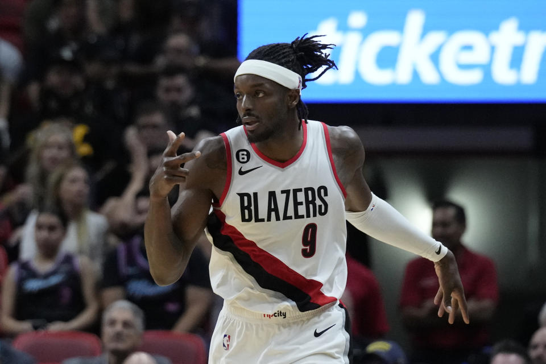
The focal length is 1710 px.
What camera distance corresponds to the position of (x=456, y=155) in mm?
15859

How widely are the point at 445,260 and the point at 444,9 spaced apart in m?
8.05

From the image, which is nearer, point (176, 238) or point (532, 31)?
point (176, 238)

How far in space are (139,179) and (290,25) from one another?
2406mm

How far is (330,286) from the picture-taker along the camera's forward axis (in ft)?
23.2

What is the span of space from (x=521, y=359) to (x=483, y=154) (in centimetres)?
462

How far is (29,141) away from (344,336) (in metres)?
8.98

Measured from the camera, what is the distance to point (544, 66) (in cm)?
1558

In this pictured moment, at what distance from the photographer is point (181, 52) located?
51.7 feet

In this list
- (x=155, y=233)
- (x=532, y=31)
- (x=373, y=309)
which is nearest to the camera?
(x=155, y=233)

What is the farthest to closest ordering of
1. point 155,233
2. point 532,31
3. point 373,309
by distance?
point 532,31 → point 373,309 → point 155,233

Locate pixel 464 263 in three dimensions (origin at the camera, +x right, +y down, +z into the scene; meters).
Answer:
(1.46, 0.62, 13.00)

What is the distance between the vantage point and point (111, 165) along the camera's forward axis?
15.4m

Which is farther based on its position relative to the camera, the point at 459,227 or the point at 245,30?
the point at 245,30

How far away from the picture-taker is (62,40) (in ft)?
57.9

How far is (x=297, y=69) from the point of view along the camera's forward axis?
7.15 metres

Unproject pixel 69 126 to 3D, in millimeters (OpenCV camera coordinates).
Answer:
(-1875, -511, 15742)

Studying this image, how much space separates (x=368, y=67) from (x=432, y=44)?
0.63 meters

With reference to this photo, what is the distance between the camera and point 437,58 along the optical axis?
1565 centimetres

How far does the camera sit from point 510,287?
52.5 feet

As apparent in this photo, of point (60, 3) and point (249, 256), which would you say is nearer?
point (249, 256)

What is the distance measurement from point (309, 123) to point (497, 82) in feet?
27.8

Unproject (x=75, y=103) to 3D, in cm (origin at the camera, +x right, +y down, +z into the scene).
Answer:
(-189, -75, 1630)
